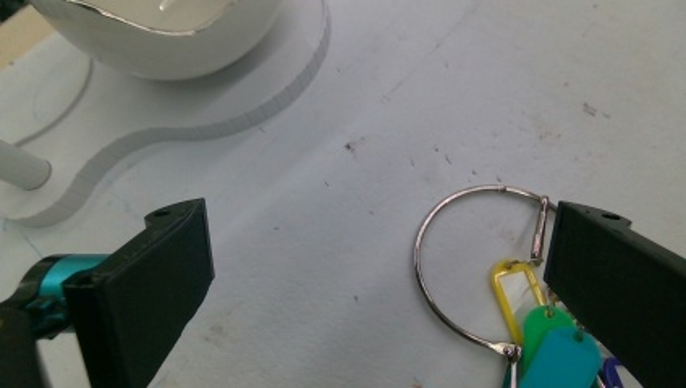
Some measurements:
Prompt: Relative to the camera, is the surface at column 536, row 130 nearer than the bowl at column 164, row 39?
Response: nope

